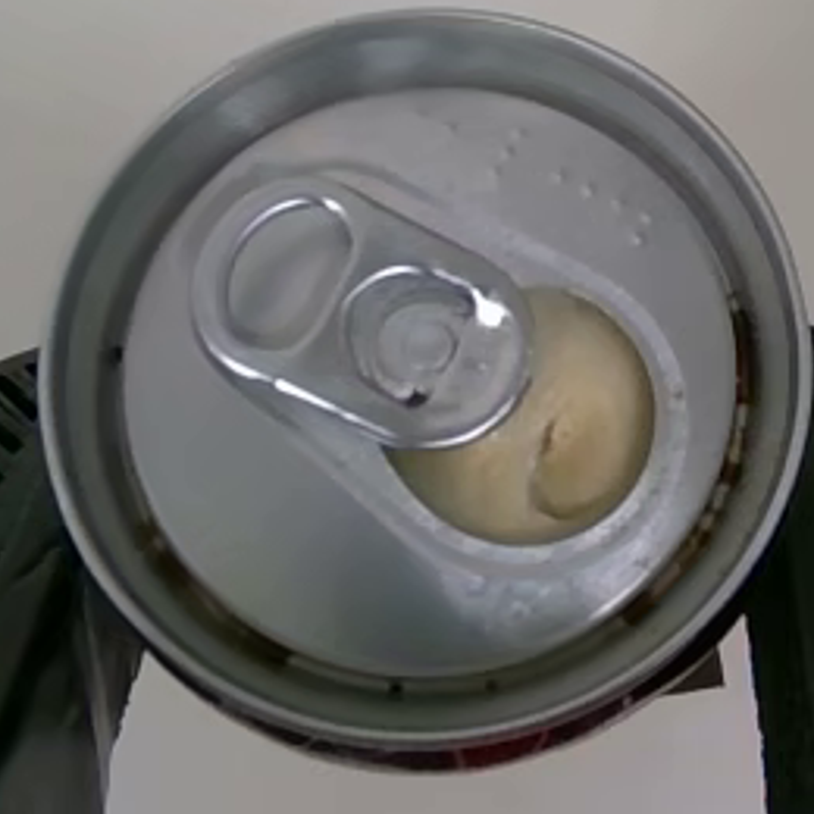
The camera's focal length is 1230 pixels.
- Width of the can please. Measure in m.
- Approximately 0.06 metres
- What depth would a depth sensor at the camera report for the can? Measure in m.
- Approximately 0.10 metres
